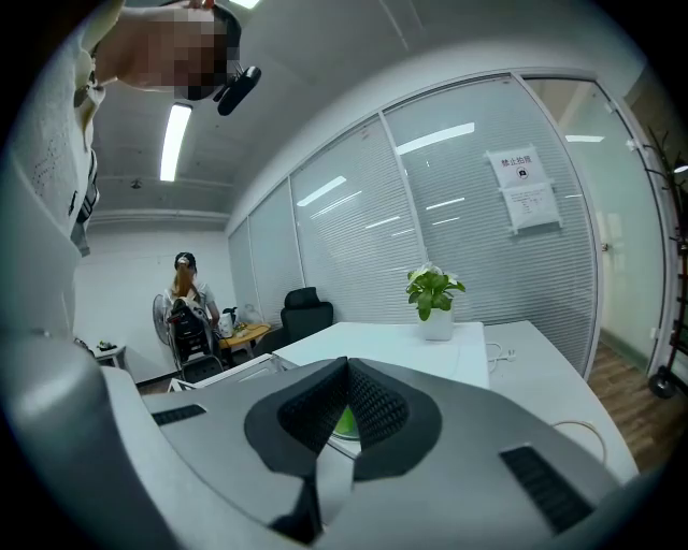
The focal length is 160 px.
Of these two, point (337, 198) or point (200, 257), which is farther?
point (200, 257)

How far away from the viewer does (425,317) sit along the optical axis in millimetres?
262

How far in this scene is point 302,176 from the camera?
1.50 metres

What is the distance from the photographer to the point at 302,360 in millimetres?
324

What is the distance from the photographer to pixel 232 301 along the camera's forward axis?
2883 millimetres

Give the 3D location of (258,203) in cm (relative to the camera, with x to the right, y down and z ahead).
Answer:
(-127.3, -106.3, 200.4)

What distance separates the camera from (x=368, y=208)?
114.1 centimetres

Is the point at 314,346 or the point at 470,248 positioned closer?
the point at 314,346

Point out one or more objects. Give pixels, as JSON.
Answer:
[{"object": "person", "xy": [184, 284]}]

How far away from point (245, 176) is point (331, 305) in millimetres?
2706

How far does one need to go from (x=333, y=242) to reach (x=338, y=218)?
0.659 ft

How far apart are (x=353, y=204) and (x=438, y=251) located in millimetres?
722

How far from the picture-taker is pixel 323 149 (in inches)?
51.47

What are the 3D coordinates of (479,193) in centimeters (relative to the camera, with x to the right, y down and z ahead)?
(76.1, -49.3, 72.8)

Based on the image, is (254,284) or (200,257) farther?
(200,257)

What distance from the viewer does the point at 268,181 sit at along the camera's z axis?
184.5cm

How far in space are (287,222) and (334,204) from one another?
2.202ft

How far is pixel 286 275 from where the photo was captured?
5.821 ft
